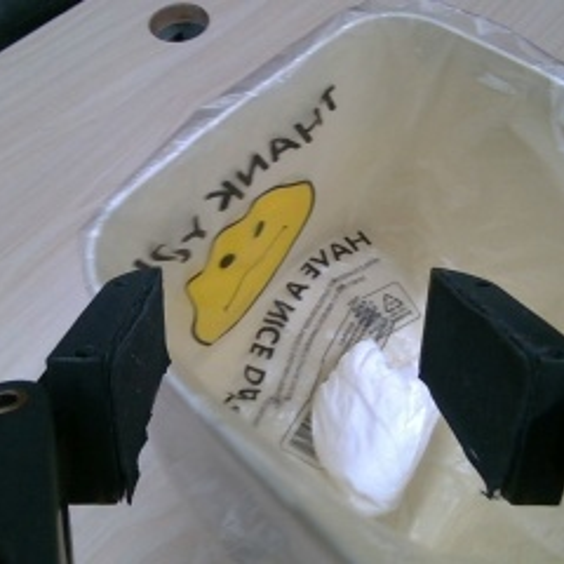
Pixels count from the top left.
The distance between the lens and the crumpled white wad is 10.1 in.
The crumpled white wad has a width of 2.3 in.
